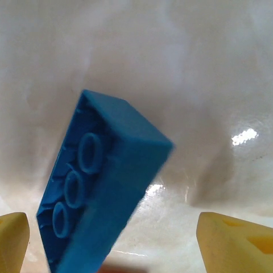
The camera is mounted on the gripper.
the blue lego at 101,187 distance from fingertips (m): 0.036
